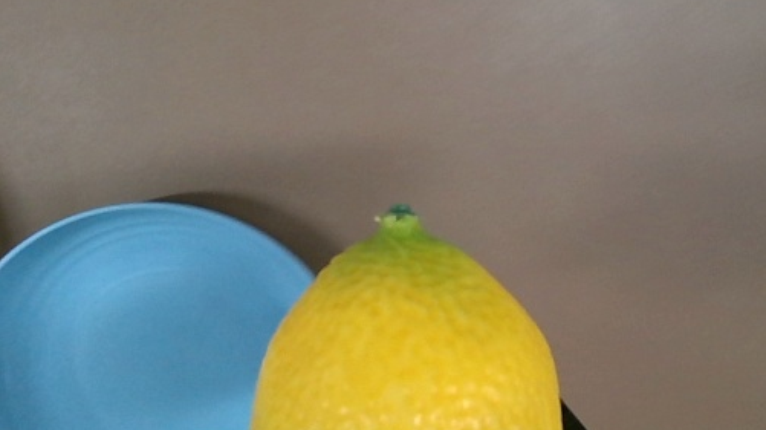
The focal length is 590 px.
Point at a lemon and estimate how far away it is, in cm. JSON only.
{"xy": [407, 427], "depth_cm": 8.9}
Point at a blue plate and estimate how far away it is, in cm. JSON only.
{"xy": [124, 325], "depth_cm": 30.8}
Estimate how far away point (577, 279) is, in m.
0.341
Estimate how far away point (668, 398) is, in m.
0.359
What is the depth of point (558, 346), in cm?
34.6
